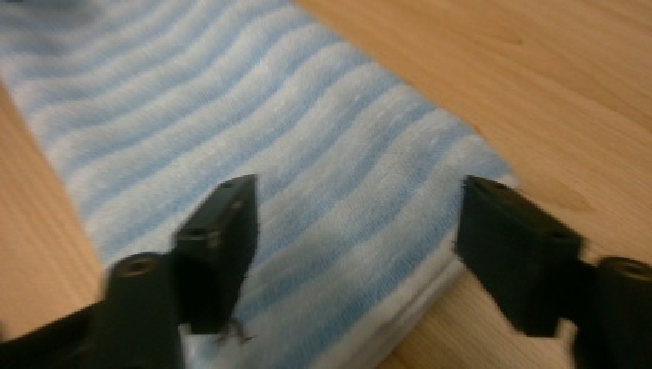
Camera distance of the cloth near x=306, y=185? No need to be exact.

That's 14 centimetres.

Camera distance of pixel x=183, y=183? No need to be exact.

That's 13 centimetres.

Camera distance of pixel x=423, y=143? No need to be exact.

That's 14 centimetres.

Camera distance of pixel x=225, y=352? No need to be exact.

That's 10 centimetres.

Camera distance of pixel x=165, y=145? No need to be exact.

That's 15 centimetres.

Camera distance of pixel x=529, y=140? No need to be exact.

That's 15 centimetres.

